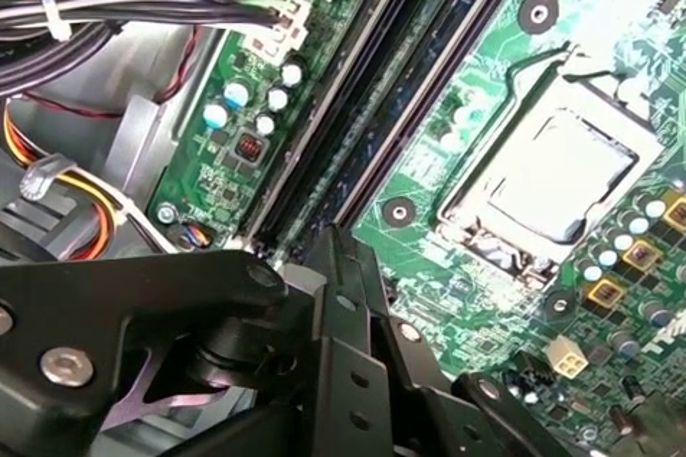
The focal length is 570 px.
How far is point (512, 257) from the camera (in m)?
0.212
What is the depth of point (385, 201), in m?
0.207
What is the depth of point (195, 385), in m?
0.110
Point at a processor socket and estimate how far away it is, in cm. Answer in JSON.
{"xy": [569, 146], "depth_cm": 18.7}
